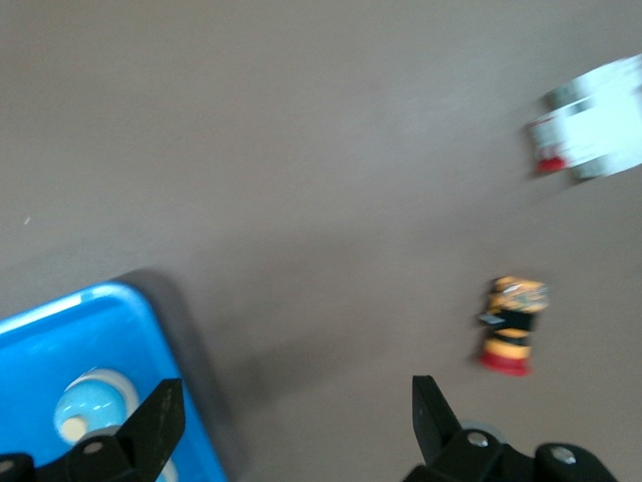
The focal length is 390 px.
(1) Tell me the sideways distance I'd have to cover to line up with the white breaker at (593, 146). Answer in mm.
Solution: 213mm to the right.
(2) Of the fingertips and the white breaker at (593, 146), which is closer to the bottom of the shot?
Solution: The fingertips.
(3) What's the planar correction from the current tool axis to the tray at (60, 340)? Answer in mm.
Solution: 227mm to the left / 51mm down.
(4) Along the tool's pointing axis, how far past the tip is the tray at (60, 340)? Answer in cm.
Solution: 18.4cm.
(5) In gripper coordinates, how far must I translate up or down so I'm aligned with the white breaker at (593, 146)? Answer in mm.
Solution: 116mm up.
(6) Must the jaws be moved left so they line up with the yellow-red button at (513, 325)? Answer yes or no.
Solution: No.
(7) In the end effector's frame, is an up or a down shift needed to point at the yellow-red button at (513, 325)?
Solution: Down.
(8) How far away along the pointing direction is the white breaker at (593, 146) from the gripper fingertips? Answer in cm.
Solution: 13.4cm.
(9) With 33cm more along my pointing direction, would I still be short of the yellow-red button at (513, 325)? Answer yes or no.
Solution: No.
